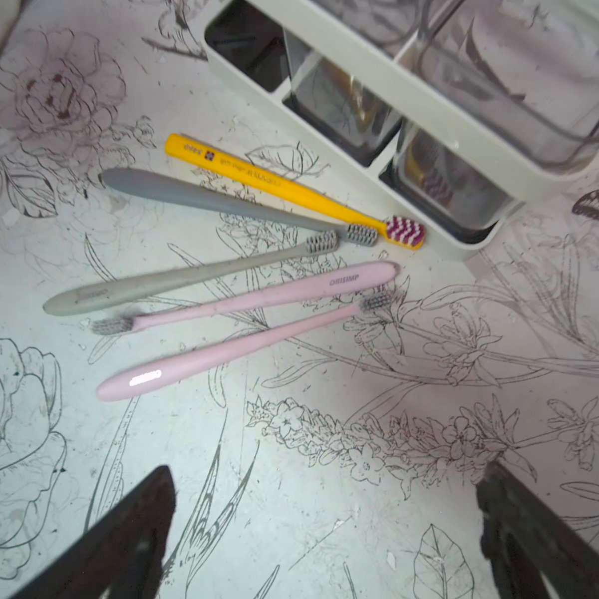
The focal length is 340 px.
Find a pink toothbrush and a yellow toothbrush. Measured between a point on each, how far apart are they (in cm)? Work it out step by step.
Pink toothbrush: at (167, 371), depth ≈ 20.6 cm
Yellow toothbrush: at (400, 229), depth ≈ 20.5 cm
Gap in the image plane ≈ 16.4 cm
Depth gap = 20.6 - 20.5 = 0.1 cm
Straight-line distance = sqrt(gap in the image plane^2 + depth gap^2) = sqrt(16.4^2 + 0.1^2) = 16.4 cm
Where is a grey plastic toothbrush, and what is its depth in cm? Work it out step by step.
Location: (144, 183)
Opposite edges: (100, 173), (378, 237)
Size in pixels = sqrt((378 - 100)^2 + (237 - 173)^2) = 285 px
Real size ≈ 19.1 cm
Depth = focal length * real size / size in pixels = 340 * 19.1 / 285 = 22.8 cm
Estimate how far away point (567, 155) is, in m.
0.122
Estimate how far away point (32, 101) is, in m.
0.238
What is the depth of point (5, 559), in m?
0.191
